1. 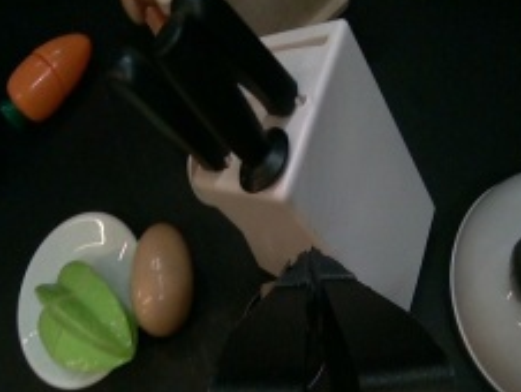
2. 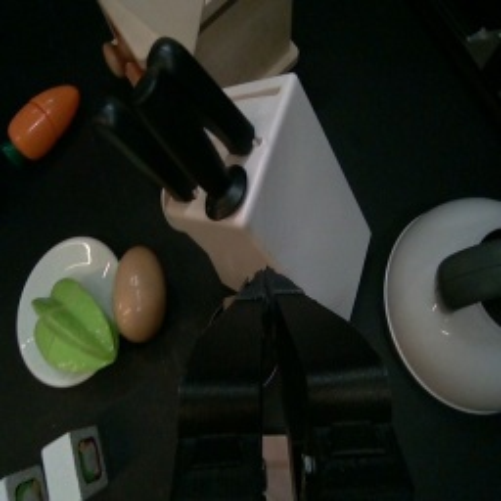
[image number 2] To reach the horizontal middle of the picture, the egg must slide right.
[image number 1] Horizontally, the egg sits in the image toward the left.
